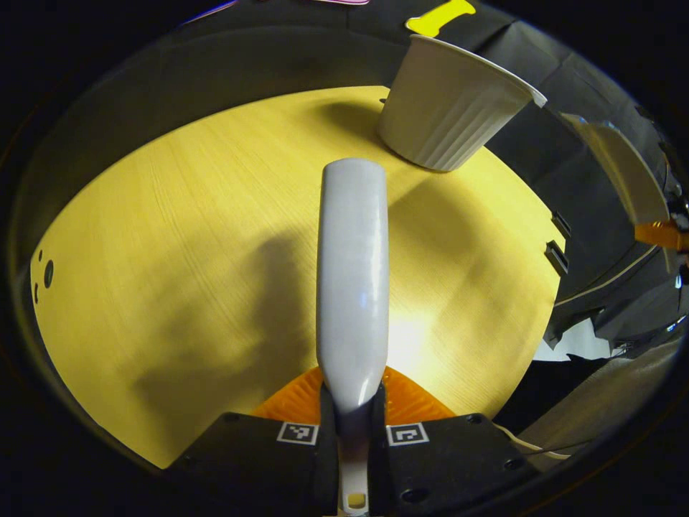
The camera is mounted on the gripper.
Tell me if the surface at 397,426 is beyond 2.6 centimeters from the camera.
yes
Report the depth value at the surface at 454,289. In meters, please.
0.194 meters
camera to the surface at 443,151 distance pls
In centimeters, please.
22.7 centimeters
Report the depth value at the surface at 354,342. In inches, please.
3.7 inches
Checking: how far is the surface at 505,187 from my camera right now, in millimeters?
294 millimeters
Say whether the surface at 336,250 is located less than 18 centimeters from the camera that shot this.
yes
